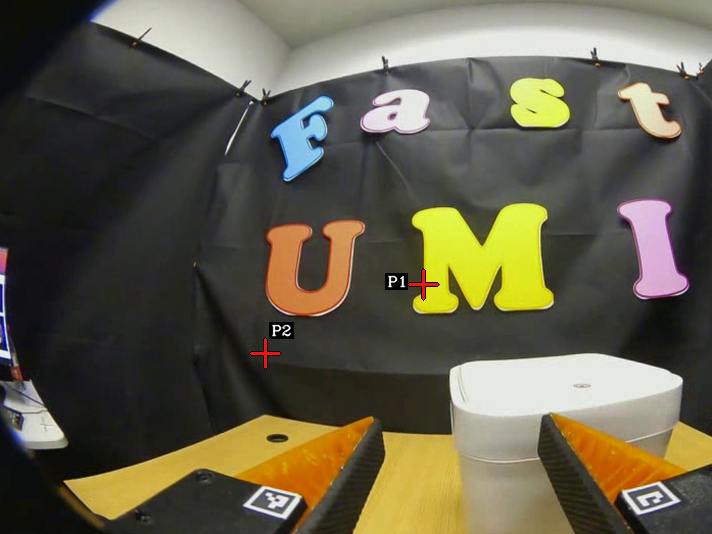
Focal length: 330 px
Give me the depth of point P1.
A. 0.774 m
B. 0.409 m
A
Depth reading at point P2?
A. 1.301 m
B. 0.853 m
B
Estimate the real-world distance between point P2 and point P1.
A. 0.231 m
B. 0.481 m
B
